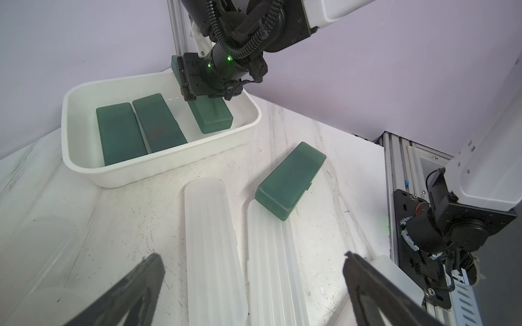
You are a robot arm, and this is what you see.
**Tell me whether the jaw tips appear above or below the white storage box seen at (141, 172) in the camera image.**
below

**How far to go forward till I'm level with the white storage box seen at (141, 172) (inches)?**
8.7 inches

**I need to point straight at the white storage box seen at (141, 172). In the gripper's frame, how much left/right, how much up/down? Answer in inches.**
8.1 inches to the left, then 3.1 inches down

